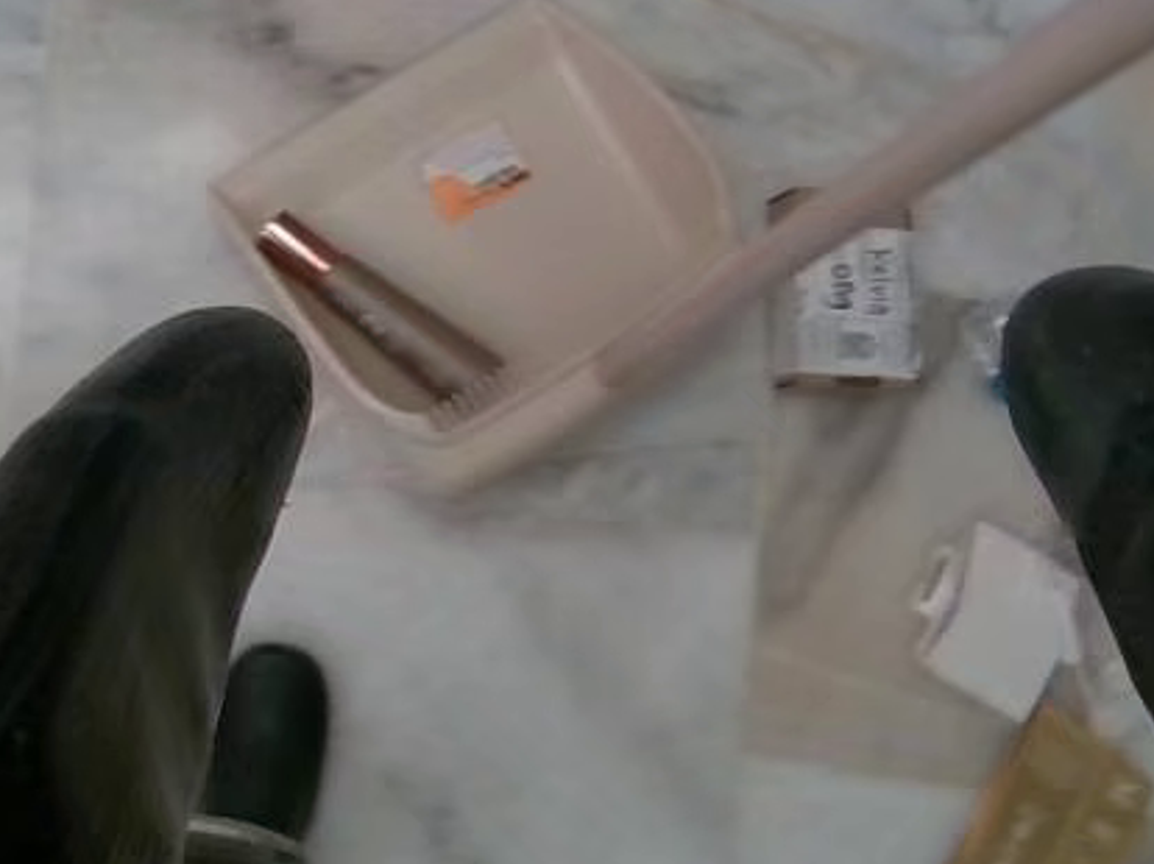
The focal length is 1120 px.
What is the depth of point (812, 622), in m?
0.739
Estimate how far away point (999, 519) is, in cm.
77.4
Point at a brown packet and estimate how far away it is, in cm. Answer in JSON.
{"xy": [1049, 834], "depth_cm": 73.4}
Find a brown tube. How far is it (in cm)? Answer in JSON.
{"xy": [377, 307], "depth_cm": 68.6}
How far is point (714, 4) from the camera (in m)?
0.802
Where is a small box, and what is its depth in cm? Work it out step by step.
Pixel: (840, 302)
Edges: (779, 298), (915, 298)
Span in the image = 915 - 779 = 136 px
Real span ~ 9.2 cm
Distance = focal length * real span / span in the image = 1120 * 9.2 / 136 = 75.8 cm
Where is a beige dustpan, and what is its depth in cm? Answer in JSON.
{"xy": [503, 229], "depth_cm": 73.7}
